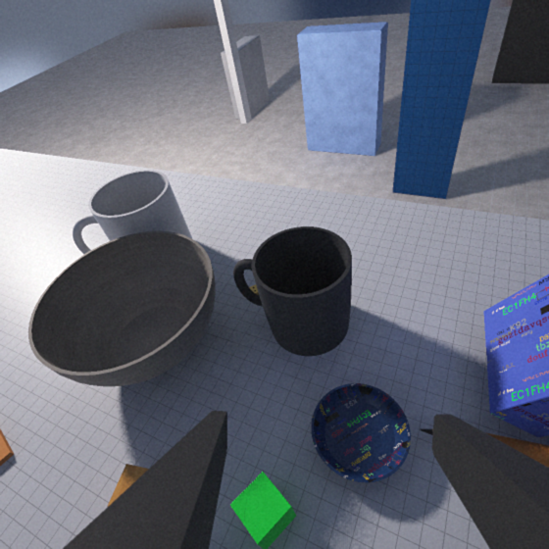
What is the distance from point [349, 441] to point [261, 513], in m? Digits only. 0.085
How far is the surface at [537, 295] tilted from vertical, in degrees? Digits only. 30
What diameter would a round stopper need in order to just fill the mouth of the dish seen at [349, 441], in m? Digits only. 0.070
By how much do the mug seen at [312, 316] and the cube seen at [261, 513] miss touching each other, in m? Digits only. 0.108
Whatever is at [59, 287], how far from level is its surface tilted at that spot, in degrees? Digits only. 84
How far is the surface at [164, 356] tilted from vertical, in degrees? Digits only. 8
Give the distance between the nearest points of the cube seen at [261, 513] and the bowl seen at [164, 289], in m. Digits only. 0.109
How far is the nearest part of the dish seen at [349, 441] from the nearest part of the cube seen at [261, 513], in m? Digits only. 0.037
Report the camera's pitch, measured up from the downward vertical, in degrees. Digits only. 44
